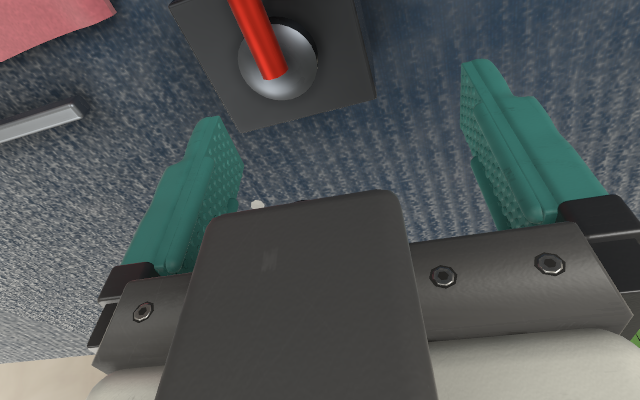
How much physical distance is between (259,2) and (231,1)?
0.53 inches

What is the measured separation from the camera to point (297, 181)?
38.6cm

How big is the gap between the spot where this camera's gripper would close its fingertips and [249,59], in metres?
0.087

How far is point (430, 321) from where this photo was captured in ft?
0.205

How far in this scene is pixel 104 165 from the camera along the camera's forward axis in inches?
15.09

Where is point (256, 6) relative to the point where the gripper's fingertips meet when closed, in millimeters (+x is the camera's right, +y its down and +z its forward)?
(-39, -61, 27)

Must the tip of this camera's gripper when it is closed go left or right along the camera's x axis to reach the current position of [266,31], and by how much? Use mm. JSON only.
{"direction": "left", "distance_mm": 35}

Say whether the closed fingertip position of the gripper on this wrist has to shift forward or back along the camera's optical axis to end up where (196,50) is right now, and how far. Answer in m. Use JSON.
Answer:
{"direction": "forward", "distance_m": 0.070}

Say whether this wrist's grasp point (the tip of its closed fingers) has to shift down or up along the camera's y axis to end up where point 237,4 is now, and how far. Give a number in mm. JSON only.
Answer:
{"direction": "up", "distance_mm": 60}

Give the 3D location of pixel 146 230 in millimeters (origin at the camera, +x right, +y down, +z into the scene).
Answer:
(-52, 9, 112)

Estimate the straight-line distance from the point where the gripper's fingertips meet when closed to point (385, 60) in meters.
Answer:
0.160

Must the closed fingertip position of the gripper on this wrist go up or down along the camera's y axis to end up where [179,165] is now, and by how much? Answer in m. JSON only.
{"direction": "down", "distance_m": 0.021}

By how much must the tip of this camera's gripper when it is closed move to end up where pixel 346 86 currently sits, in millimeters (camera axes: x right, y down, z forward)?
(8, -38, 82)

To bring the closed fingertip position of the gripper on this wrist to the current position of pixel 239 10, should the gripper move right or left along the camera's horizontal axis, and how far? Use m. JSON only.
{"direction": "left", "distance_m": 0.047}

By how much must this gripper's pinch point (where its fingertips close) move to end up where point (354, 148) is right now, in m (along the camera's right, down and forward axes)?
(0.024, -0.015, 0.197)

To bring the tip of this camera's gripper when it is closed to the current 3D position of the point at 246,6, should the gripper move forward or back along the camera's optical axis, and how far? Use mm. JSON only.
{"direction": "forward", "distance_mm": 25}

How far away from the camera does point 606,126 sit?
321 millimetres

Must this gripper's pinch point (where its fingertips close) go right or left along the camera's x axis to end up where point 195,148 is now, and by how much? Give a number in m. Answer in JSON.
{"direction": "left", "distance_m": 0.054}

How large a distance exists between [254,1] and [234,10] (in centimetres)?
1.1
